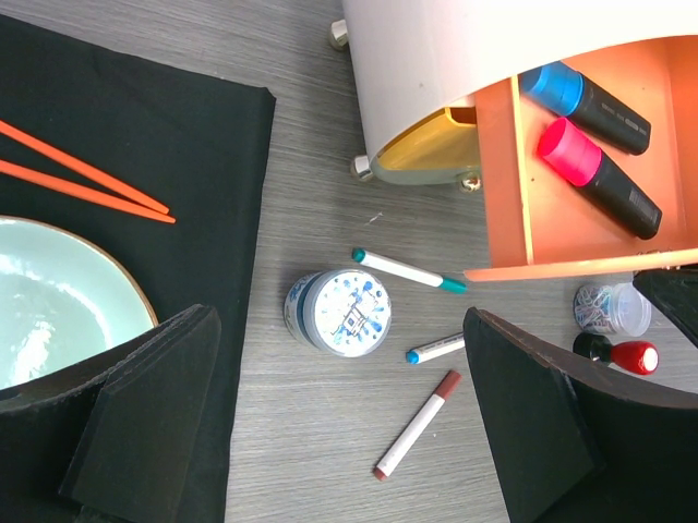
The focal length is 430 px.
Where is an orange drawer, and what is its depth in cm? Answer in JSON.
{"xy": [546, 233], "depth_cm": 24.6}
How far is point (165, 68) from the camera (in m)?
0.326
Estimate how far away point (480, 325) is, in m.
0.132
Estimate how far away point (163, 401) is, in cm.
10.5
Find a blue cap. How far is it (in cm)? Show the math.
Position in the image: (553, 84)
Edges: (540, 104), (564, 64)
Size in the image = √((564 − 540)² + (104 − 64)²) = 47 px
Actual size ≈ 2.5 cm
Depth = focal length × actual size / size in the image = 430 × 2.5 / 47 = 22.9 cm
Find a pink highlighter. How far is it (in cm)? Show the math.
Position in the image: (568, 151)
Edges: (587, 197), (616, 165)
Size in the image = √((616 − 587)² + (197 − 165)²) = 43 px
Actual size ≈ 2.3 cm
Depth = focal length × actual size / size in the image = 430 × 2.3 / 43 = 23.0 cm
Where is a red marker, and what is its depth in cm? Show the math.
Position in the image: (394, 457)
Edges: (377, 478), (457, 373)
Size in the image = √((457 − 377)² + (478 − 373)²) = 132 px
Actual size ≈ 12.2 cm
Depth = focal length × actual size / size in the image = 430 × 12.2 / 132 = 39.7 cm
